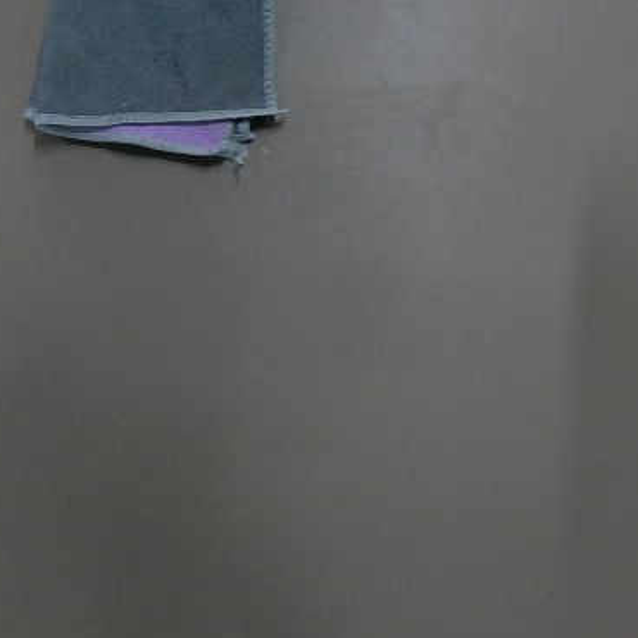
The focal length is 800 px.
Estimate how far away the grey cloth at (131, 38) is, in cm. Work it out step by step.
Physical size ≈ 12.6 cm
Endpoints: (45, 34), (273, 47)
Apparent size = √((273 - 45)² + (47 - 34)²) = 228 px
Depth = focal length · physical size / apparent size = 800 · 12.6 / 228 = 44.2 cm
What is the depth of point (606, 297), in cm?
40.8
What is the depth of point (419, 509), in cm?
39.0
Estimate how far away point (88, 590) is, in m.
0.389
